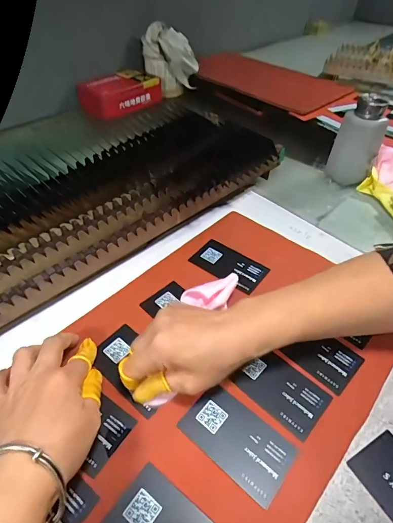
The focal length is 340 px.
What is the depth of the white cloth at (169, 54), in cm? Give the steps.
Edges: (150, 23), (181, 93)
Real size ~ 17.7 cm
Apparent size = sqrt((181 - 150)**2 + (93 - 23)**2) = 77 px
Distance = focal length * real size / apparent size = 340 * 17.7 / 77 = 78.2 cm
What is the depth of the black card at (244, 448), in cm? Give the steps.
Edges: (195, 403), (283, 482)
Real size ~ 9.5 cm
Apparent size = sqrt((283 - 195)**2 + (482 - 403)**2) = 118 px
Distance = focal length * real size / apparent size = 340 * 9.5 / 118 = 27.4 cm
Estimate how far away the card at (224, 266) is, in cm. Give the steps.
Edges: (198, 249), (260, 282)
Real size ~ 8.4 cm
Apparent size = sqrt((260 - 198)**2 + (282 - 249)**2) = 70 px
Distance = focal length * real size / apparent size = 340 * 8.4 / 70 = 40.8 cm
